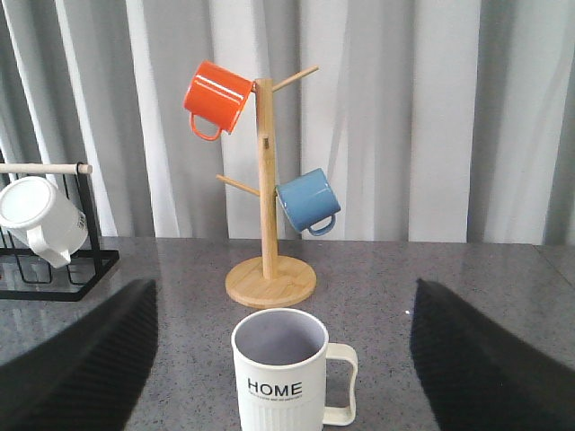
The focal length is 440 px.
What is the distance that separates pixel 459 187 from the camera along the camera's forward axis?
72.2 cm

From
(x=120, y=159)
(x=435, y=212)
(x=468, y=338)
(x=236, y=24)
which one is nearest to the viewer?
(x=468, y=338)

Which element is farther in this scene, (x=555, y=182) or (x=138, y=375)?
(x=555, y=182)

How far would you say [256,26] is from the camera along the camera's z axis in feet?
2.206

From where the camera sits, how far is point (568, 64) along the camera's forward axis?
0.626 metres

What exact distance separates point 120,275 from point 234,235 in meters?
0.222

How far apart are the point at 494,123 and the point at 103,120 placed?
646 millimetres

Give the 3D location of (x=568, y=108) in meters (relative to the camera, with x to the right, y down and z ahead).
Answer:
(0.420, -0.144, 0.662)

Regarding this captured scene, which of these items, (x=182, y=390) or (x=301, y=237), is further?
(x=301, y=237)

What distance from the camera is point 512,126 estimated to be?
678mm

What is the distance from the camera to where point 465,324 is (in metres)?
0.089

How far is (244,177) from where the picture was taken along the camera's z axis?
777 millimetres

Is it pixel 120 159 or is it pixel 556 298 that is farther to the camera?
pixel 120 159

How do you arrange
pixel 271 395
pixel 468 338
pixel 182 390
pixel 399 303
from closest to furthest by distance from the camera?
pixel 468 338 → pixel 271 395 → pixel 182 390 → pixel 399 303

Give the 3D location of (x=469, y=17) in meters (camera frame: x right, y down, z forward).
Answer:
(0.259, -0.263, 0.626)

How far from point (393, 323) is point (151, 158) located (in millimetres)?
483

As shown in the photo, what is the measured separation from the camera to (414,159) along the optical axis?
28.23 inches

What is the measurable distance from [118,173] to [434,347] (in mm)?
786

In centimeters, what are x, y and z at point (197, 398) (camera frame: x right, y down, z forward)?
(-8.8, 19.4, 44.7)

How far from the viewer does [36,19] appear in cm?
72.5

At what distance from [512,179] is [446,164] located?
10.8 cm

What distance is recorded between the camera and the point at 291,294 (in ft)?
1.991

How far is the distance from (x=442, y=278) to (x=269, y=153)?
315 millimetres
